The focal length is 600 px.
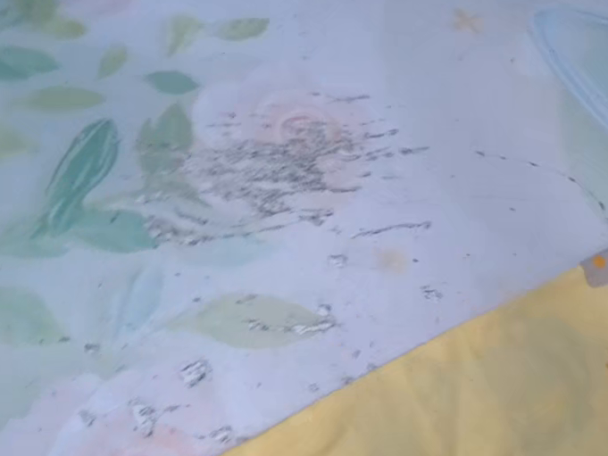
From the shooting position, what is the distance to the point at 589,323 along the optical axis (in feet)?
0.86

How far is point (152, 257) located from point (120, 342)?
3.9 centimetres

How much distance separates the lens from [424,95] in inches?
13.39

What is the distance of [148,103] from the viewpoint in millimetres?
336

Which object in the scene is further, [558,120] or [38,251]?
[558,120]

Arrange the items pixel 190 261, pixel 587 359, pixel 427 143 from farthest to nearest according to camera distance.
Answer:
pixel 427 143 > pixel 190 261 > pixel 587 359

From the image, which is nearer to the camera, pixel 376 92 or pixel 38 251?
pixel 38 251

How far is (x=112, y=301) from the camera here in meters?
0.28

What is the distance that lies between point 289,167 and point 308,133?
0.075 ft

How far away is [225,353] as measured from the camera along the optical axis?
0.27 metres

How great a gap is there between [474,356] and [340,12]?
216 mm

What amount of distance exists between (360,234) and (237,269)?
59 mm

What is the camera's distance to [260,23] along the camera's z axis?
14.43 inches

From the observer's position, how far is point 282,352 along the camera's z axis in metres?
0.27

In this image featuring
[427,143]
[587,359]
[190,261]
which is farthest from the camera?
[427,143]

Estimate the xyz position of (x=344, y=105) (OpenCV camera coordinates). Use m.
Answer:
(0.025, -0.061, 0.335)

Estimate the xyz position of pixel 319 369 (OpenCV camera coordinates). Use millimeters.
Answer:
(9, 58, 260)

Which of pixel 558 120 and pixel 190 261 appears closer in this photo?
pixel 190 261

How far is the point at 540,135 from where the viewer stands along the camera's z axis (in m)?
0.33

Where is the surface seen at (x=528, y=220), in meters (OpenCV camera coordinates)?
(0.117, -0.003, 0.296)

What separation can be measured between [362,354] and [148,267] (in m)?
0.10

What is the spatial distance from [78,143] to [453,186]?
7.37 inches

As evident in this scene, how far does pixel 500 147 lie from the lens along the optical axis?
0.32 m
